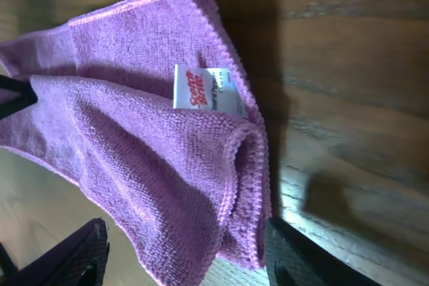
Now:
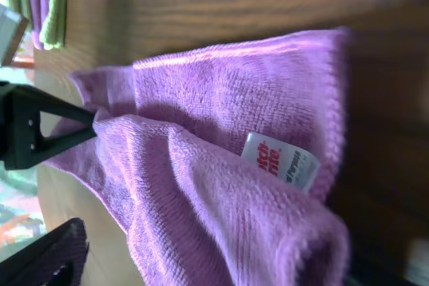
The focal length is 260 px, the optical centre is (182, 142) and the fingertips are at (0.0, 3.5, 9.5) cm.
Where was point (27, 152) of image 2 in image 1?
out of view
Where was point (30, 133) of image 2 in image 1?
out of view
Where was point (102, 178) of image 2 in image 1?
[43, 145]
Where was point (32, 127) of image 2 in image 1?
out of view
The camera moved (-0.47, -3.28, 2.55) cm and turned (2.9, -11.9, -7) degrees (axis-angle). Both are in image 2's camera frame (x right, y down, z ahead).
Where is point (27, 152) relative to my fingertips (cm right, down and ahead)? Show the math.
In image 1: out of view, so can't triangulate
Depth ≈ 21.7 cm
Right of the camera = (x - centre x) * depth / focal length = (27 - 182) * 21.7 / 260 = -12.9 cm
Down from the camera = (y - centre y) * depth / focal length = (152 - 142) * 21.7 / 260 = 0.8 cm
Offset = (right, down, depth) - fingertips = (-12.9, 0.8, 21.7) - (0.0, 3.5, 9.5) = (-12.9, -2.7, 12.2) cm
If I closed now, would that point be between the fingertips? no
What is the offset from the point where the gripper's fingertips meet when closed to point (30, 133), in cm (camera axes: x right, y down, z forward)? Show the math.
In image 1: out of view, so can't triangulate
Depth ≈ 21.4 cm
Right of the camera = (x - centre x) * depth / focal length = (30 - 182) * 21.4 / 260 = -12.5 cm
Down from the camera = (y - centre y) * depth / focal length = (133 - 142) * 21.4 / 260 = -0.7 cm
Offset = (right, down, depth) - fingertips = (-12.5, -0.7, 21.4) - (0.0, 3.5, 9.5) = (-12.5, -4.2, 11.9) cm
If I closed now, would that point be between the fingertips? no
